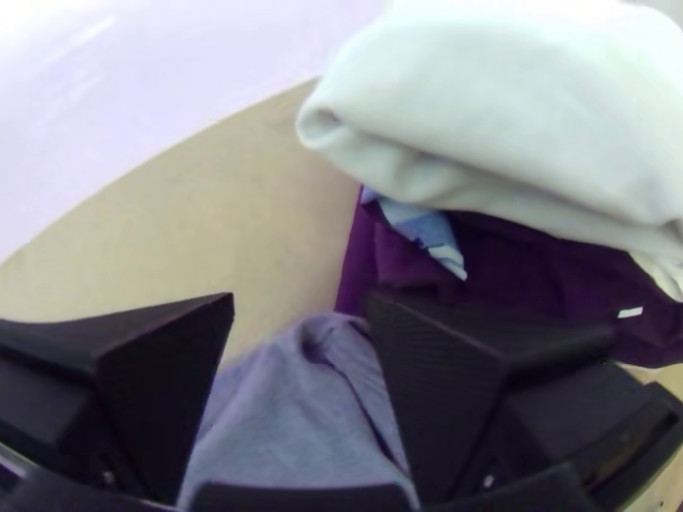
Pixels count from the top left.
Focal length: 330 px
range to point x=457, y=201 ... 124 mm
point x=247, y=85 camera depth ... 292 mm
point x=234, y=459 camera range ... 147 mm
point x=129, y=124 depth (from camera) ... 262 mm
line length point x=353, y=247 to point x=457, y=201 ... 82 mm
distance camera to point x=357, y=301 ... 166 mm
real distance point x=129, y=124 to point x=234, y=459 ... 315 mm
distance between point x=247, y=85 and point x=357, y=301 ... 255 mm
